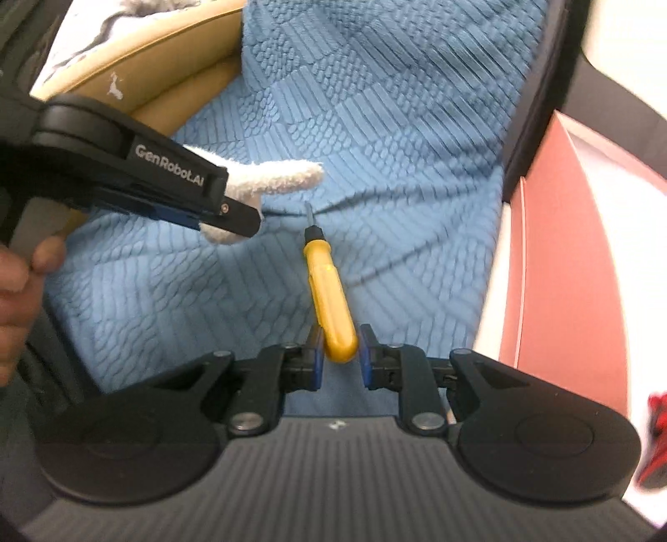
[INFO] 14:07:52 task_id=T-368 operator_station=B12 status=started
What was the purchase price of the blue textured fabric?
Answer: The photo does not show the price of the fabric, so I cannot tell.
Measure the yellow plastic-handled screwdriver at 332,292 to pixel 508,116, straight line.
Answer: 26.4cm
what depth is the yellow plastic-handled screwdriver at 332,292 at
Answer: 15.4cm
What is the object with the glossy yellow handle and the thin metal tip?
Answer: It is a screwdriver.
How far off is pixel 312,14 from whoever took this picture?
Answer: 27.8cm
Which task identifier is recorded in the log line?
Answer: The recorded task identifier is T-368.
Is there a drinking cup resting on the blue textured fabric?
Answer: No, there is not.
